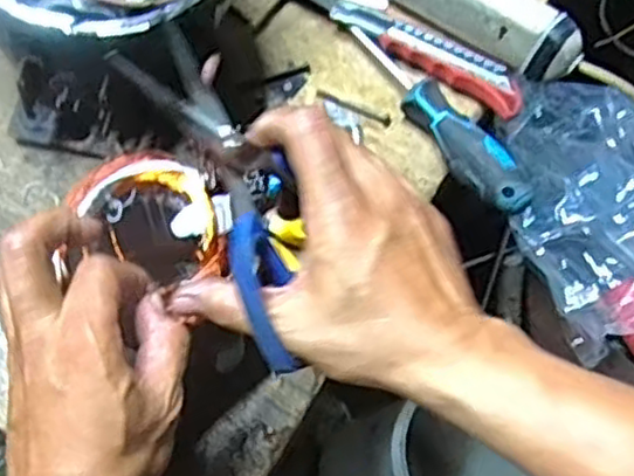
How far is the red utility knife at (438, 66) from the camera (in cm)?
56.4
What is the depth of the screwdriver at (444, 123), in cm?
53.9
